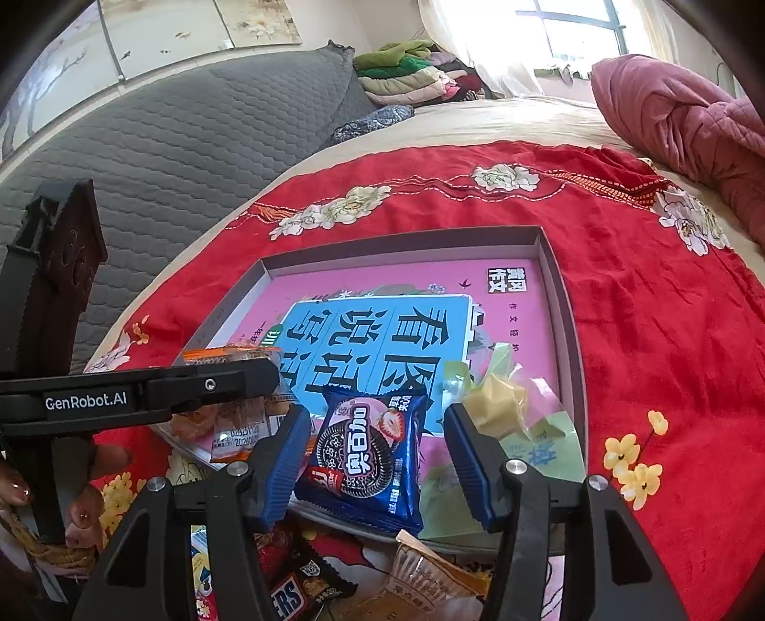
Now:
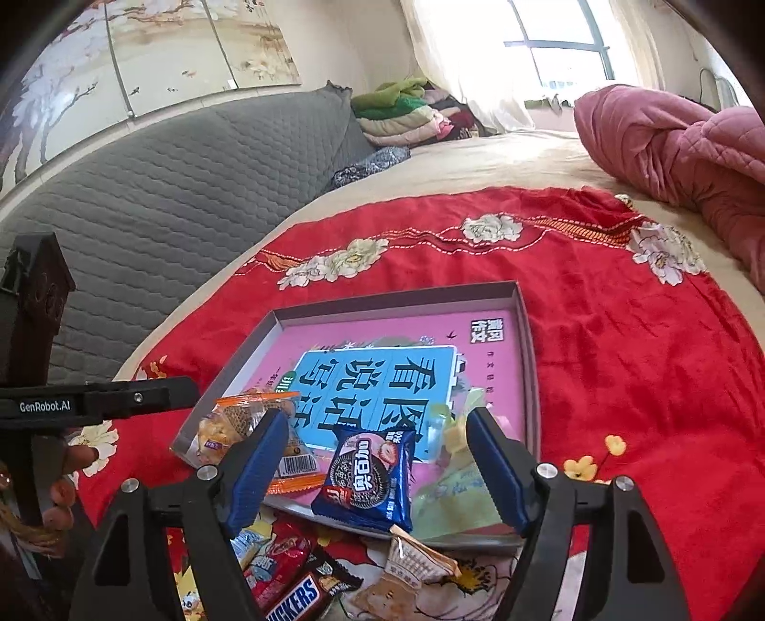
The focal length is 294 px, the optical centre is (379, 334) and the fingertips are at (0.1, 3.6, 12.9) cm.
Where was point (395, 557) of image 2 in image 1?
[402, 574]
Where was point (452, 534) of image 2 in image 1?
[475, 533]
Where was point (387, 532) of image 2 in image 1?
[391, 536]
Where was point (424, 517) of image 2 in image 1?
[435, 509]
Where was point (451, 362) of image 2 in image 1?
[466, 314]
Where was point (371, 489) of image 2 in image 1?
[369, 473]
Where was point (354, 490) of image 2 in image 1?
[347, 473]
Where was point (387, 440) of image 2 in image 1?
[391, 407]
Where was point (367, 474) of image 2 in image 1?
[364, 451]
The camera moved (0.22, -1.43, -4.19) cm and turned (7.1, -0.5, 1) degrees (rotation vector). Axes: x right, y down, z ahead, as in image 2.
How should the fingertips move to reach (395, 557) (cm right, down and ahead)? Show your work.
In image 1: (402, 574)
Lens distortion: large, but it mostly cancels out here
Corrected for the turn = (402, 574) rotated by (-7.1, 0.5, -1) degrees = (413, 642)
Shift in y = 642 - 557 = 85 px
Pixels from centre = 642 - 334 = 308 px
Depth = (focal length · move down - pixels from centre · move ahead) / shift = (294 · (-1.43) - 308 · (-4.19)) / 85 = (-420.42 - (-1290.52)) / 85 = 870.1 / 85 = 10.2 cm
Right of the camera ≈ 0.7 cm
Down from the camera ≈ 9.9 cm
Offset = (right, down, depth) - fingertips = (0.7, 9.9, 10.2) - (0.1, 3.6, 12.9) = (0.6, 6.3, -2.7) cm
Between the fingers? no
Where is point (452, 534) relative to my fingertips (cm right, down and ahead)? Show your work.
In image 1: (475, 533)
Lens distortion: large, but it mostly cancels out here
Corrected for the turn = (475, 533) rotated by (-7.1, 0.5, -1) degrees = (492, 590)
Shift in y = 590 - 534 = 56 px
Pixels from centre = 590 - 334 = 256 px
Depth = (focal length · move down - pixels from centre · move ahead) / shift = (294 · (-1.43) - 256 · (-4.19)) / 56 = (-420.42 - (-1072.64)) / 56 = 652.22 / 56 = 11.6 cm
Right of the camera ≈ 3.6 cm
Down from the camera ≈ 9.8 cm
Offset = (right, down, depth) - fingertips = (3.6, 9.8, 11.6) - (0.1, 3.6, 12.9) = (3.5, 6.2, -1.3) cm
Between the fingers? no
